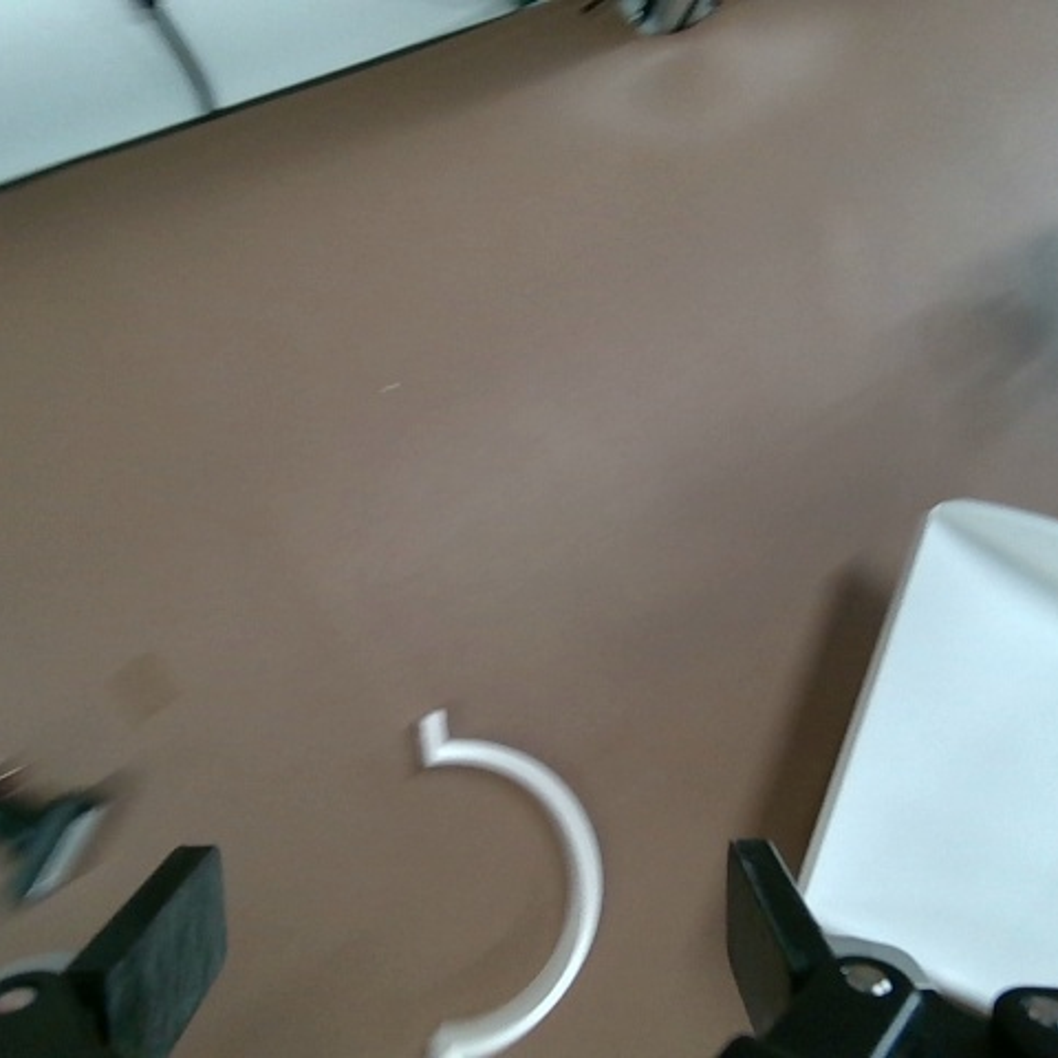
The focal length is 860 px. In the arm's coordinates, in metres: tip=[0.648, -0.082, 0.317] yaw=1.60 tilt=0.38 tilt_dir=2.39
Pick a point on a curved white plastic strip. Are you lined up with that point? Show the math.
Curved white plastic strip: pixel (510, 1019)
Spot straight below the gripper: (363, 754)
Error right in the picture ≈ 0.078 m
Error up in the picture ≈ -0.142 m
Picture right, in the arm's axes = (cos(yaw), sin(yaw)) = (cos(1.60), sin(1.60)) = (-0.029, 1.000)
Picture up, in the arm's axes = (-sin(yaw), cos(yaw)) = (-1.000, -0.029)
Move = error right × picture right + error up × picture up = 0.078 × (-0.029, 1.000) + (-0.142) × (-1.000, -0.029) = (0.140, 0.082) m
Goal = tip + move = (0.648, -0.082) + (0.140, 0.082) = (0.788, 0.000) m
Distance to move = √(0.140² + 0.082²) = 0.162 m
Lined up (within 0.02 m)? 0.162 ≥ 0.02, so no
